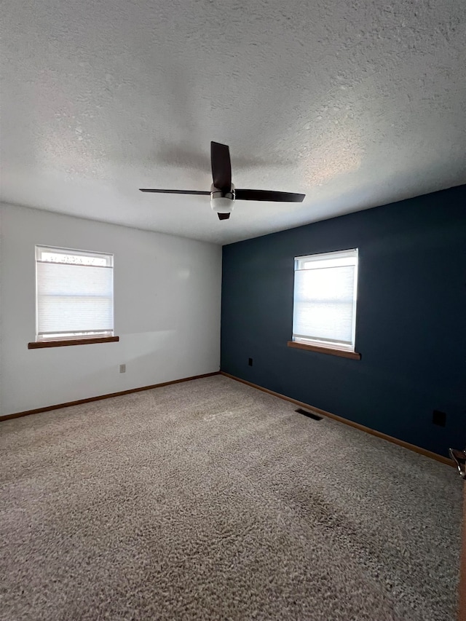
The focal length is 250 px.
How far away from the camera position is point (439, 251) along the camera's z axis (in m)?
2.29

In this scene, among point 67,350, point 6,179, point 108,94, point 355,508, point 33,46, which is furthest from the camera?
point 67,350

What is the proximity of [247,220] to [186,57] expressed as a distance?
2.15 m

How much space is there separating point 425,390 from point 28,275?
4.43 meters

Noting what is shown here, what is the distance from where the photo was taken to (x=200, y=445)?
7.91ft

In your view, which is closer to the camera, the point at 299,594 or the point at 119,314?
the point at 299,594

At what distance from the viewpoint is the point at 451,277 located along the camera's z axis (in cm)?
224

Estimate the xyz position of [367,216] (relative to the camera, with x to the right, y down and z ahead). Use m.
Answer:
(1.50, -1.05, 2.77)

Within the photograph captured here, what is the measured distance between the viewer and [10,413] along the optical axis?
2861mm

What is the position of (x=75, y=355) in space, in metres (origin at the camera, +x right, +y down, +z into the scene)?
(-2.08, 0.59, 3.27)

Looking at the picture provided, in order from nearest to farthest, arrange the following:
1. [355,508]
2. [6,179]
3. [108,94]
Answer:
[108,94] → [355,508] → [6,179]

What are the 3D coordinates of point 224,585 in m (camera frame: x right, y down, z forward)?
(-0.04, 1.36, 1.22)

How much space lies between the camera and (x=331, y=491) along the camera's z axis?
73.2 inches

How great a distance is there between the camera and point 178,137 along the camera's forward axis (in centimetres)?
158

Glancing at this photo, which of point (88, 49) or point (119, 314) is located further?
point (119, 314)

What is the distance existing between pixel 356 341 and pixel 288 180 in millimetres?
1898

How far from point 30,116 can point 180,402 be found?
311cm

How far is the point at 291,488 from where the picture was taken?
1875 mm

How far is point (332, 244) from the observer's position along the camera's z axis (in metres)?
3.10

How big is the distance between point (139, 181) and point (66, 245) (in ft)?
5.38

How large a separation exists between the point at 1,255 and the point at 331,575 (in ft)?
13.0

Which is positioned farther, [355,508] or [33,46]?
[355,508]

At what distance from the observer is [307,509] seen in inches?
66.3
